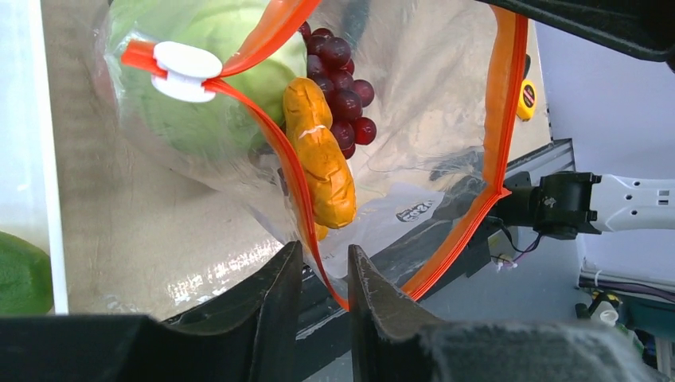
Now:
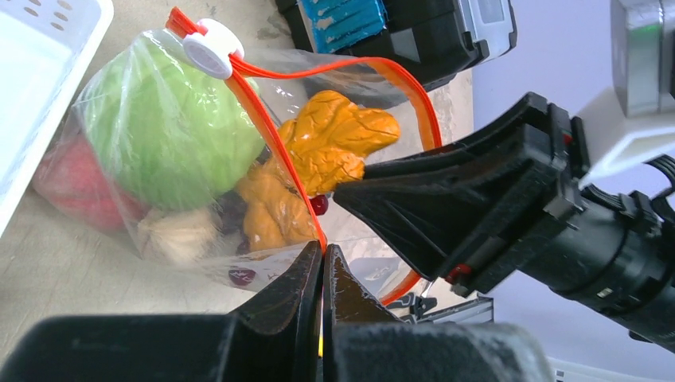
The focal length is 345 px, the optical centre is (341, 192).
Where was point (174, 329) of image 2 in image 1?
on the gripper
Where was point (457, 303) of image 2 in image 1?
[527, 152]
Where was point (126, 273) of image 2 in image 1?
[167, 189]
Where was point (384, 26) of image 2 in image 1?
out of view
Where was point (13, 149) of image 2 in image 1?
[7, 94]
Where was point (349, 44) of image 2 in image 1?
out of view
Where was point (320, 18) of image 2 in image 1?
out of view
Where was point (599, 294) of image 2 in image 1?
moved
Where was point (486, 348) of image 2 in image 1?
on the gripper
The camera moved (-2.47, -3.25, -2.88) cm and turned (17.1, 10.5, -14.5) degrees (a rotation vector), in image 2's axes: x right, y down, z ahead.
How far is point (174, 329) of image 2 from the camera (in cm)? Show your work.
In image 1: it moves with the camera, so can't triangulate
Estimated depth ≈ 3.2 cm
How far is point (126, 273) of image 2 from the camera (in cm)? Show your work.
In image 1: (167, 189)
Lens distortion: small
Without the rotation = (167, 189) rotated by (-17.1, -10.5, 14.5) degrees = (67, 240)
Shift in x = 67 - 126 = -59 px
Pixels from centre = 67 - 341 = -274 px
Depth = (focal length · move right - pixels from centre · move ahead) / shift = (345 · (-2.47) - (-274) · (-2.88)) / (-59) = (-852.15 - 789.12) / (-59) = -1641.27 / (-59) = 27.8 cm
